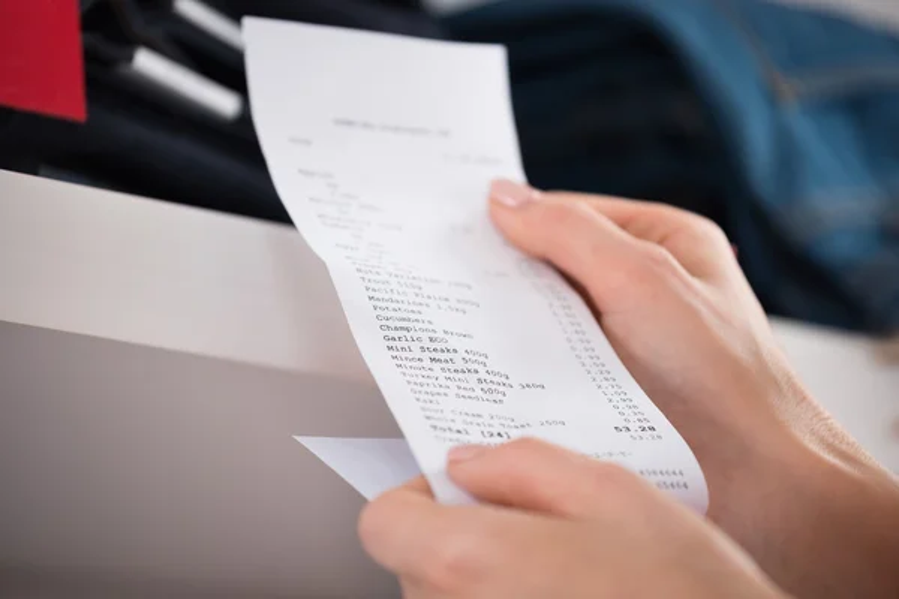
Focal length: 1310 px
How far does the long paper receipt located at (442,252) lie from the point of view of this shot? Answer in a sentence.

The estimated depth of the long paper receipt located at (442,252) from the camera is 38.4 cm.

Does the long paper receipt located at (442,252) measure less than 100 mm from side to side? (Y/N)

Y

